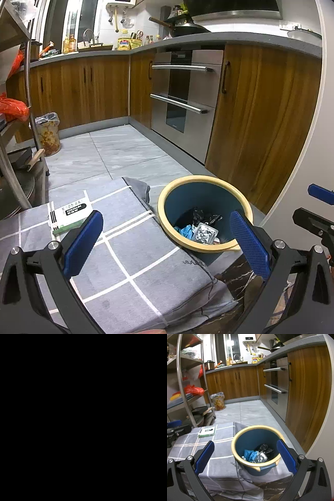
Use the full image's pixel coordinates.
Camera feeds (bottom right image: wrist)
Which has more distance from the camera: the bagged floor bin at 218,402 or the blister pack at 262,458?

The bagged floor bin.

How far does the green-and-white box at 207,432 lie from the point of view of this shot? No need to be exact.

19 inches.

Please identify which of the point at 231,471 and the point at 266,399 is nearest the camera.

The point at 231,471.

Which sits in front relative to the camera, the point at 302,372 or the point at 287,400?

The point at 302,372.

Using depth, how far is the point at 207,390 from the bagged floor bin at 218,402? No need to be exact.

16 inches.

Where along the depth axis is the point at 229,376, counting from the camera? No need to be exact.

54 inches.

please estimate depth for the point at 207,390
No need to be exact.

36 inches.

